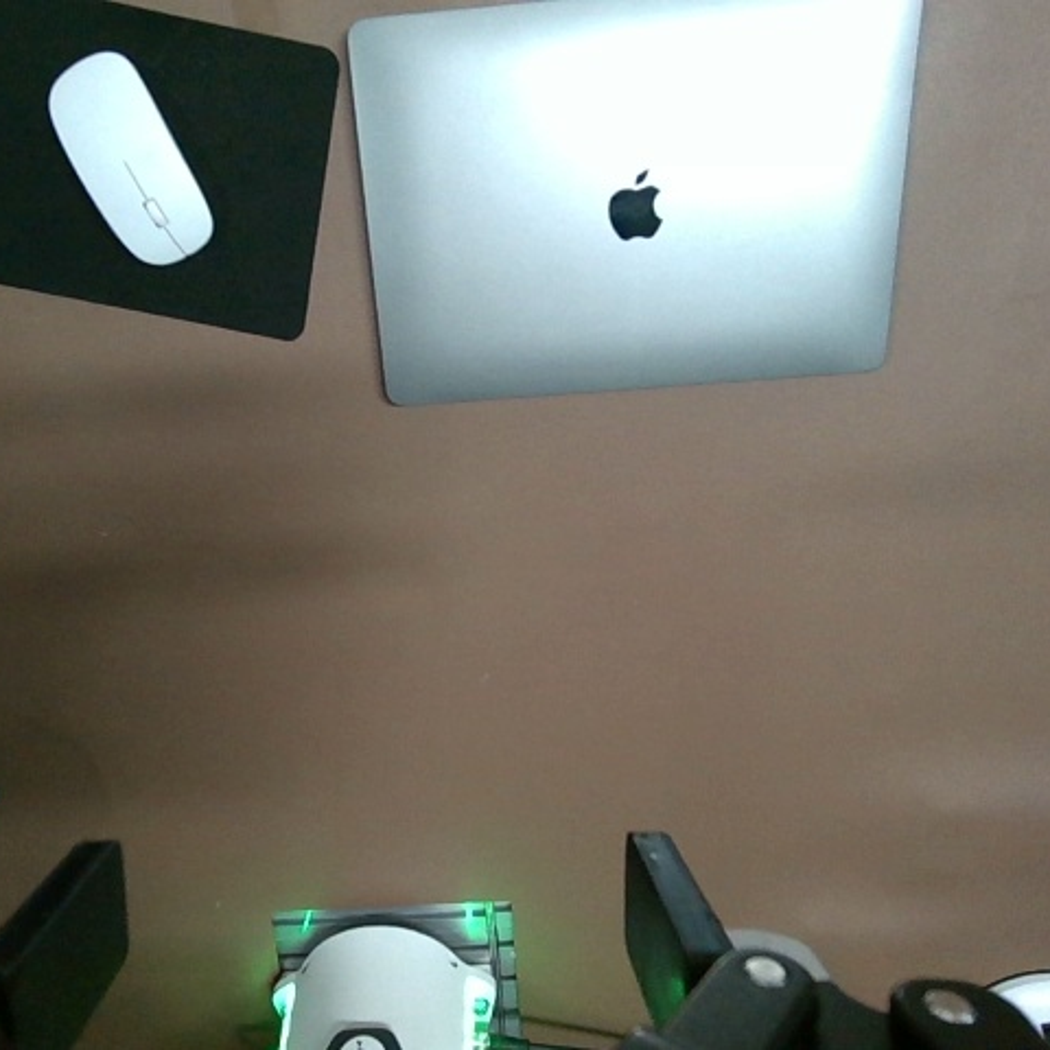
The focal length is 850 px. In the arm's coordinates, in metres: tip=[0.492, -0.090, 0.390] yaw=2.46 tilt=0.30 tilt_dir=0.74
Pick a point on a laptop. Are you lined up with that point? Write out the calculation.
Laptop: pixel (624, 195)
Where the gripper would land: (442, 396)
Error right in the picture: about 0.106 m
Error up in the picture: about 0.114 m
Picture right, in the arm's axes = (cos(yaw), sin(yaw)) = (cos(2.46), sin(2.46)) = (-0.777, 0.630)
Picture up, in the arm's axes = (-sin(yaw), cos(yaw)) = (-0.630, -0.777)
Move = error right * picture right + error up * picture up = 0.106 * (-0.777, 0.630) + 0.114 * (-0.630, -0.777) = (-0.154, -0.022) m
Target = tip + move = (0.492, -0.090) + (-0.154, -0.022) = (0.338, -0.112) m
Length of the move = sqrt((-0.154)^2 + (-0.022)^2) = 0.156 m
Lined up (within 0.02 m)? 0.156 >= 0.02, so no
